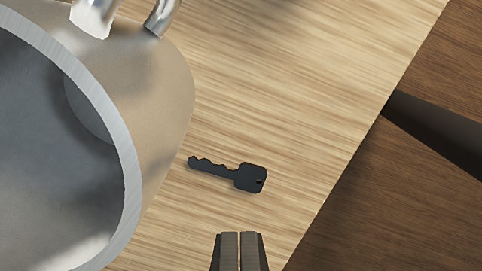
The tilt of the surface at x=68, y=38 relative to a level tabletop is 90 degrees.
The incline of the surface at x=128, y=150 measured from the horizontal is 0 degrees.
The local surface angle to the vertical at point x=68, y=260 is 0 degrees.
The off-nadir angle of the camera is 22 degrees.
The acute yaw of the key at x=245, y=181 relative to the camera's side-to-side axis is 17 degrees.
